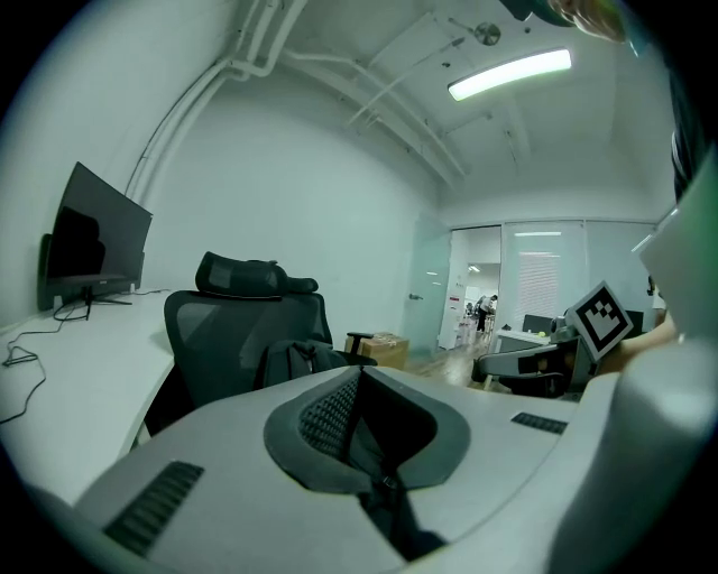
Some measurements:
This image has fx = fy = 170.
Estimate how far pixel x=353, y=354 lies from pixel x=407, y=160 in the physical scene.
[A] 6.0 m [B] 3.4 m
[B] 3.4 m
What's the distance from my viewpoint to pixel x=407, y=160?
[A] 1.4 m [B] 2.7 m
[B] 2.7 m
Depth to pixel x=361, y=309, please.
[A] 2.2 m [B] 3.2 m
[A] 2.2 m
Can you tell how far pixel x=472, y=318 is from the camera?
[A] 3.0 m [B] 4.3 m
[B] 4.3 m
